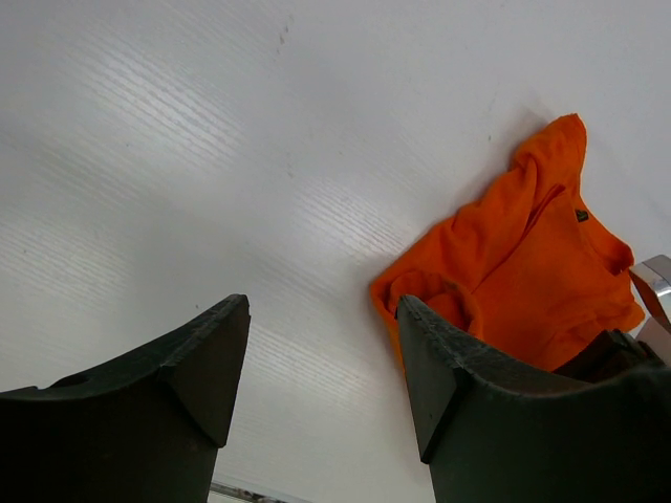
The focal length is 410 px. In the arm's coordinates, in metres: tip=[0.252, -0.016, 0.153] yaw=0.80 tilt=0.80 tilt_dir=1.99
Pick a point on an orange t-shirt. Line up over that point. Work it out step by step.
Orange t-shirt: pixel (524, 272)
Going straight down, the gripper lands at: (253, 249)
Offset right in the image ≈ 0.232 m
Offset up in the image ≈ -0.032 m
Image right, in the arm's axes = (cos(yaw), sin(yaw)) = (cos(0.80), sin(0.80)) = (0.697, 0.717)
Image up, in the arm's axes = (-sin(yaw), cos(yaw)) = (-0.717, 0.697)
Move = offset right * image right + offset up * image up = 0.232 * (0.697, 0.717) + (-0.032) * (-0.717, 0.697) = (0.185, 0.144) m
Target = tip + move = (0.252, -0.016) + (0.185, 0.144) = (0.437, 0.128) m
Distance to move = sqrt(0.185^2 + 0.144^2) = 0.234 m
Lined up already (within 0.02 m)? 0.234 >= 0.02, so no
